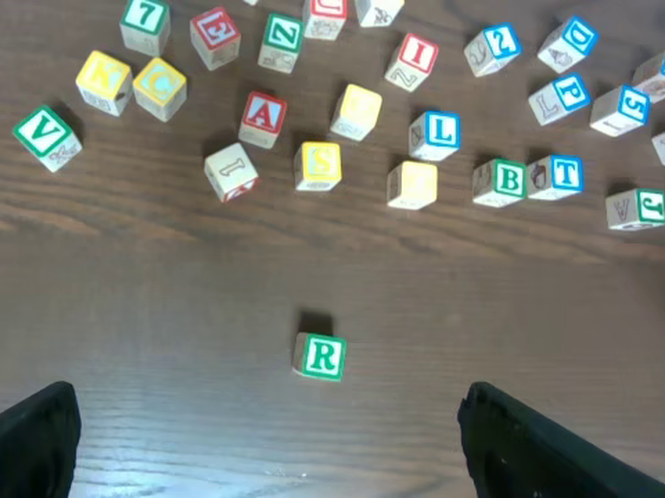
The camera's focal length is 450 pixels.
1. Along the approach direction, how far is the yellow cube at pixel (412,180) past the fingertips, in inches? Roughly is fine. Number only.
11
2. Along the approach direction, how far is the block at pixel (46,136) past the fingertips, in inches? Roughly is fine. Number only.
10
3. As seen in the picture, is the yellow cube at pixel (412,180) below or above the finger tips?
Above.
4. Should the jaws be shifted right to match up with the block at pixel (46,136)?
No.
